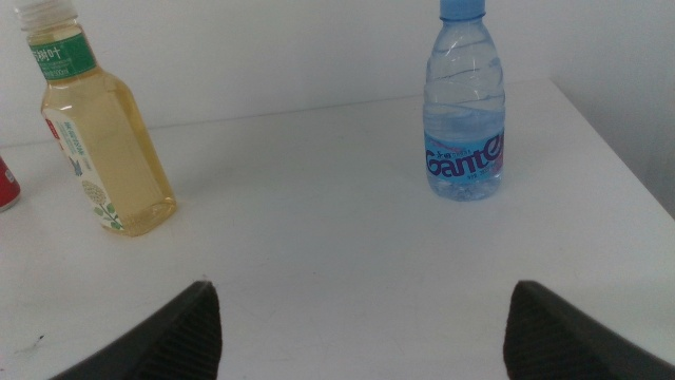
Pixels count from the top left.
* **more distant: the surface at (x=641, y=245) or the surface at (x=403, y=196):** The surface at (x=403, y=196).
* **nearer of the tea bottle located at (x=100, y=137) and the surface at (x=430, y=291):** The surface at (x=430, y=291).
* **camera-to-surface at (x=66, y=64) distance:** 36.4 centimetres.
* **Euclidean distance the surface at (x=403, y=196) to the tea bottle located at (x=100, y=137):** 25.9 centimetres.
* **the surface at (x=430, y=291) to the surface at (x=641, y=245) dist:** 15.2 centimetres.
